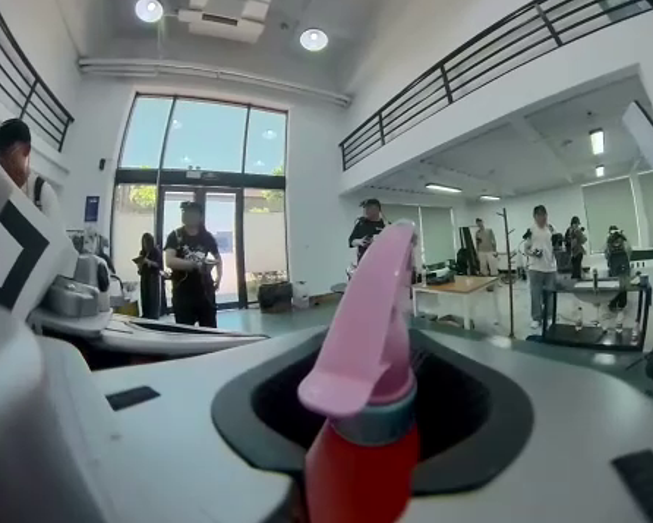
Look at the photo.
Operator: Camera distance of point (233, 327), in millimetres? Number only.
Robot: 3245
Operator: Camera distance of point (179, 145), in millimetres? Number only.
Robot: 3674
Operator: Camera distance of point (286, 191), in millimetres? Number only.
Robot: 4316
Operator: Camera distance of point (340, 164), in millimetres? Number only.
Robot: 4596
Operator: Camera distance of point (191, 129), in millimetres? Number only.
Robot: 3717
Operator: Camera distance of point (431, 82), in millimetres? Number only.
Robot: 2113
